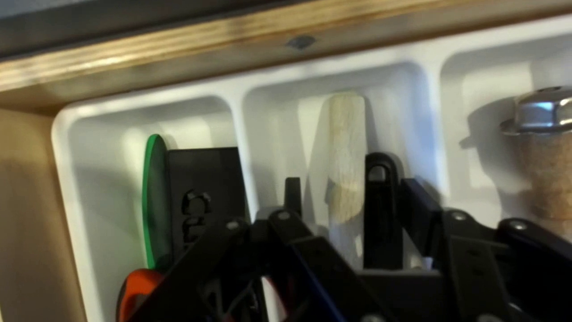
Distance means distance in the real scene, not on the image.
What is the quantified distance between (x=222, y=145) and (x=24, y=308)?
0.407ft

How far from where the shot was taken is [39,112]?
170 mm

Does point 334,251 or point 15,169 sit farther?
point 15,169

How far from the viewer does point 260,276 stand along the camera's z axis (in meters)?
0.12

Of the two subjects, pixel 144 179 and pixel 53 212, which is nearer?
pixel 53 212

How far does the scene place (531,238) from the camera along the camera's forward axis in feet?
0.36

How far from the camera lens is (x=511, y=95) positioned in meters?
0.19

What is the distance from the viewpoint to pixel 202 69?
0.480 ft

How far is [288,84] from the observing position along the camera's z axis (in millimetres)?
165

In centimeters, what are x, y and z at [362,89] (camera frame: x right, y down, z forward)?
(4.3, -4.2, 18.8)

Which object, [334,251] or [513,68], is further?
[513,68]

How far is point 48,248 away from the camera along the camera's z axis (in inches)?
6.62

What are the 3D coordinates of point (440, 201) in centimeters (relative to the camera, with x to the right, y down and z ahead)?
(7.2, 1.8, 15.5)

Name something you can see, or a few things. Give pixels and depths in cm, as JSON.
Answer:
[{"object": "black handle", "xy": [384, 201], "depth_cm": 18.0}, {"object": "pale handle", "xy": [346, 147], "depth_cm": 17.6}]

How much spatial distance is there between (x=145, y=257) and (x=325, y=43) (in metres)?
0.17

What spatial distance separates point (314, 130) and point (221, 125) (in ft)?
0.19

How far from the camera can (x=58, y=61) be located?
0.407ft

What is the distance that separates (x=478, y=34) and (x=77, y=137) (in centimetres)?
20.5
